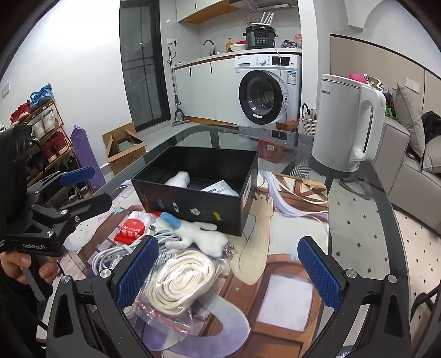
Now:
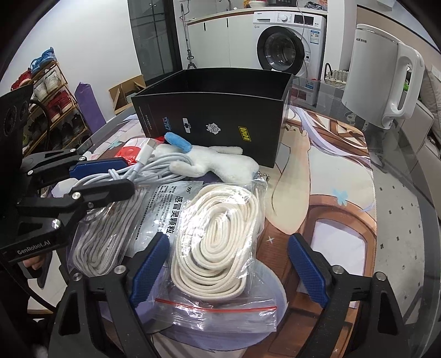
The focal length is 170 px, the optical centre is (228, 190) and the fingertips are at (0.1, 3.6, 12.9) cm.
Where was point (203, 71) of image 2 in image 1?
[187, 149]
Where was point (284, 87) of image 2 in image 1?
[248, 170]
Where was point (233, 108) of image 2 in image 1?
[207, 201]
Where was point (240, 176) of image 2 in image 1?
[212, 250]
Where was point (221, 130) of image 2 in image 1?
[200, 213]
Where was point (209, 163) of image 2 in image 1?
[193, 238]
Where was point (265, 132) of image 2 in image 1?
[231, 215]
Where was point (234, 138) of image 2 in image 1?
[210, 218]
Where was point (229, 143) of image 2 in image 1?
[207, 221]
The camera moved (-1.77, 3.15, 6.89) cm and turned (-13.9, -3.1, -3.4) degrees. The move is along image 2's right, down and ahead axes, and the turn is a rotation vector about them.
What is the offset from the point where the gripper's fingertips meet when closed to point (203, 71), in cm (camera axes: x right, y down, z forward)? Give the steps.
In image 1: (187, 149)
Lens distortion: too large to triangulate
Depth by eye ≈ 21.2 cm
Right of the camera ≈ -3.9 cm
Down from the camera ≈ -18.5 cm
From the fingertips = (right, down, depth) - fingertips = (-3.9, -18.5, 21.2) - (0.1, 3.6, 12.9) = (-4.0, -22.1, 8.3) cm
Would closing now pinch that exact spot? no
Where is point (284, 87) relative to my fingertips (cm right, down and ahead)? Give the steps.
In image 1: (248, 170)
Lens distortion: too large to triangulate
Depth by eye ≈ 19.0 cm
Right of the camera ≈ 7.5 cm
Down from the camera ≈ -14.0 cm
From the fingertips = (right, down, depth) - fingertips = (7.5, -14.0, 19.0) - (0.1, 3.6, 12.9) = (7.4, -17.6, 6.1) cm
Would closing now pinch that exact spot? no
